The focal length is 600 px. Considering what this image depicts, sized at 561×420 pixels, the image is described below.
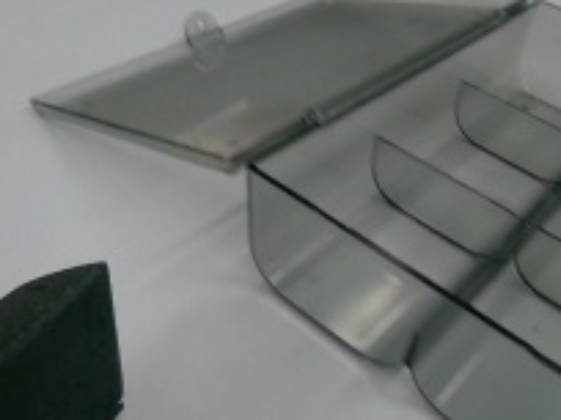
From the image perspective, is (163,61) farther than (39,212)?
Yes

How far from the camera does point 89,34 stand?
310mm

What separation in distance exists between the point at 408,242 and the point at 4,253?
0.435 feet

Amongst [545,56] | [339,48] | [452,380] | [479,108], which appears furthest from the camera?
[339,48]

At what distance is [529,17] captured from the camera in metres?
0.260

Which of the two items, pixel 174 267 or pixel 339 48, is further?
pixel 339 48

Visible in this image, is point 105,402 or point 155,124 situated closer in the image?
point 105,402

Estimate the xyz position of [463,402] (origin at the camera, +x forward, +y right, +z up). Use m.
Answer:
(0.149, 0.048, -0.050)

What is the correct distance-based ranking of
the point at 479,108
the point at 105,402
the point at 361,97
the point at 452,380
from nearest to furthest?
the point at 105,402 < the point at 452,380 < the point at 361,97 < the point at 479,108

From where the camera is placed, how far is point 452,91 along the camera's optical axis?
240 millimetres

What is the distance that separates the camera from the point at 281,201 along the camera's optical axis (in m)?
0.161

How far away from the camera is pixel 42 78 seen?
278 mm

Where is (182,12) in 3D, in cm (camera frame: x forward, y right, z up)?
(33.4, -5.1, 10.5)

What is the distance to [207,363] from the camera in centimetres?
17.3

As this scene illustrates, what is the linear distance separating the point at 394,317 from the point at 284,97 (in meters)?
0.143

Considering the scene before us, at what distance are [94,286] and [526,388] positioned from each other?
0.316 ft

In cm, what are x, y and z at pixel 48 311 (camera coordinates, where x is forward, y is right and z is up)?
(7.6, -2.8, -1.2)

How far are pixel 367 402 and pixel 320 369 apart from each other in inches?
0.66

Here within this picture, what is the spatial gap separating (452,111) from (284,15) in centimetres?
13.0

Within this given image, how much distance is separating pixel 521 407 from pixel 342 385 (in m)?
0.053

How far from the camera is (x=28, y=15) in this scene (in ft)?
1.049

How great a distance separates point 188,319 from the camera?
18.4cm

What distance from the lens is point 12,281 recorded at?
0.634 feet
